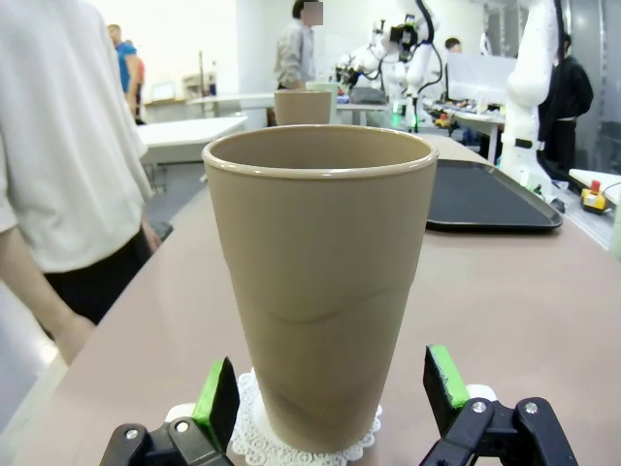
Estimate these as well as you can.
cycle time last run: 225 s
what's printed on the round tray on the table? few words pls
The tray is rectangular, and looks plain.
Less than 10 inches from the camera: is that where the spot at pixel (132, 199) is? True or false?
false
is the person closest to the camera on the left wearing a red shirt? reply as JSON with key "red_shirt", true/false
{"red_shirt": false}
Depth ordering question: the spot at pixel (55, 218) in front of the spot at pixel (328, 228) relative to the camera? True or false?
false
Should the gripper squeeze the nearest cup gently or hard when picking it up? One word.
Gently
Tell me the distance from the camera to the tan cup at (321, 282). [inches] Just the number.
4.3
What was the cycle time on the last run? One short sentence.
The last run's cycle time was 225 s.
